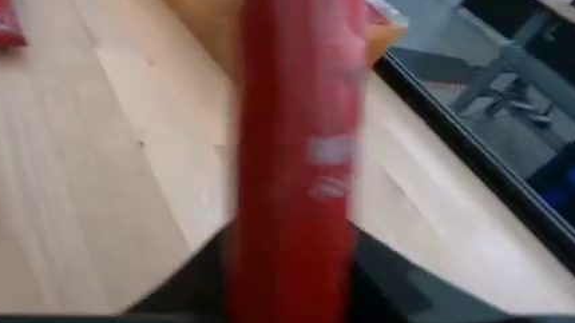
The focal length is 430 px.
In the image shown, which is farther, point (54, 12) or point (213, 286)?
point (54, 12)

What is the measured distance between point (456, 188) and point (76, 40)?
31.1 cm

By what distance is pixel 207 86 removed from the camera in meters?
0.306

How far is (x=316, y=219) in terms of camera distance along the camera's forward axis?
59 mm

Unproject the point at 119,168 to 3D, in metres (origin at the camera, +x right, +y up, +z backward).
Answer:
(-0.089, -0.004, -0.219)

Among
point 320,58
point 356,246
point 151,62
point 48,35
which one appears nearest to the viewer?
point 320,58

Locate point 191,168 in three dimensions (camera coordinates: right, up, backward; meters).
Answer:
(-0.055, -0.004, -0.243)

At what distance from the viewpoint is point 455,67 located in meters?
3.275

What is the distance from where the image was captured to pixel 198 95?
29.3cm

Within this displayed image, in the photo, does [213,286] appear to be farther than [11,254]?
No

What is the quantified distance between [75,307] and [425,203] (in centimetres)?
25.1

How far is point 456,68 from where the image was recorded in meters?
3.265

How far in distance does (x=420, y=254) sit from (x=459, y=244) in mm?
44

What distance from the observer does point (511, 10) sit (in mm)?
4009

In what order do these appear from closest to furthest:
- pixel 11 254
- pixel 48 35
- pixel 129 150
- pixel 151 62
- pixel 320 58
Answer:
pixel 320 58 < pixel 11 254 < pixel 129 150 < pixel 48 35 < pixel 151 62

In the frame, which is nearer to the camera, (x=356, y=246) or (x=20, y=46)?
(x=356, y=246)

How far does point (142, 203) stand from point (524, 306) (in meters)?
0.255

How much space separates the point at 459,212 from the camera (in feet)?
1.127

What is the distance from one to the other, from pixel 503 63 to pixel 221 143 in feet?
8.647

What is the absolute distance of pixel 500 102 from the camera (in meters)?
3.006

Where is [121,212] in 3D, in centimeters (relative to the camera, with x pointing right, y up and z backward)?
(-8.1, -2.5, -20.1)

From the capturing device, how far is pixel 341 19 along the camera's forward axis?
57 millimetres

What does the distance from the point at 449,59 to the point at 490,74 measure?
2.699 ft
